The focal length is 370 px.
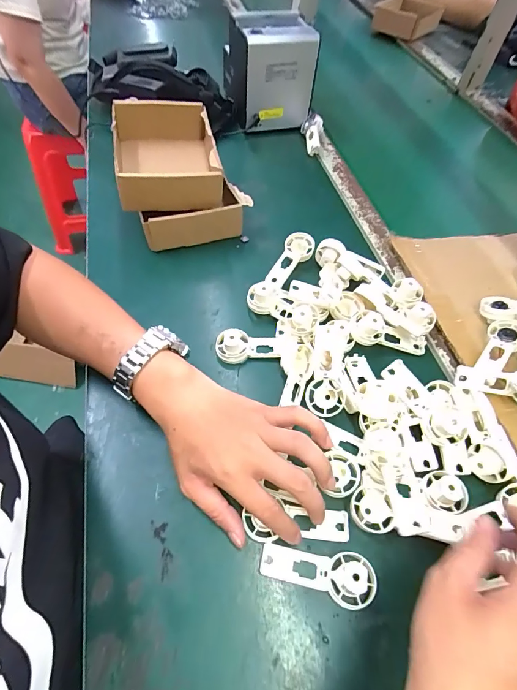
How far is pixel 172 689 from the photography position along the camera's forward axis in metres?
0.267

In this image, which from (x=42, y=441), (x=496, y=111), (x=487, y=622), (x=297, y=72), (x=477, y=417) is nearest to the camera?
(x=487, y=622)

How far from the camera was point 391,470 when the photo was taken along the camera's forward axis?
33.3 cm

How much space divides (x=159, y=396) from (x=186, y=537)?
0.416 feet

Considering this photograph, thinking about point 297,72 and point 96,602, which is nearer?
point 96,602

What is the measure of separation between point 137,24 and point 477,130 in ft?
3.090

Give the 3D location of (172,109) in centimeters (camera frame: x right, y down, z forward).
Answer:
(-12.4, -33.8, 53.2)

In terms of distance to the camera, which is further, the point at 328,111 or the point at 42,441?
the point at 328,111

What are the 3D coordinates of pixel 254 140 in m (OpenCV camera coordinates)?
(-0.009, -0.387, 0.702)

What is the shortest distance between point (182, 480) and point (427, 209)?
2.908 ft

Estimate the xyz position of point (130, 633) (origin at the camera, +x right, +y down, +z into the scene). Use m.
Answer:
(-0.100, 0.226, 0.283)

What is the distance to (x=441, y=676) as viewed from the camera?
7.75 inches

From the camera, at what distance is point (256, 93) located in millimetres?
650

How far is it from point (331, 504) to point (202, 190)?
0.393 meters

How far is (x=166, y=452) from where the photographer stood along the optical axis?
1.169 feet

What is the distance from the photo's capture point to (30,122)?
42.75 inches

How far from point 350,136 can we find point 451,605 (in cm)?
87.9

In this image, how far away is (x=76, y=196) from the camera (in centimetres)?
160.2

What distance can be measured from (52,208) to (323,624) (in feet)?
5.015

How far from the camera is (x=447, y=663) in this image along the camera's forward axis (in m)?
0.199

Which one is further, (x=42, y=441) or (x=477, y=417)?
(x=477, y=417)

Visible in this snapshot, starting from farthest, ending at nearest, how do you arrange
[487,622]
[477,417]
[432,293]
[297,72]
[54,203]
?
[54,203] > [297,72] > [432,293] > [477,417] > [487,622]

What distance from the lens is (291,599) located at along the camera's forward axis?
11.82 inches
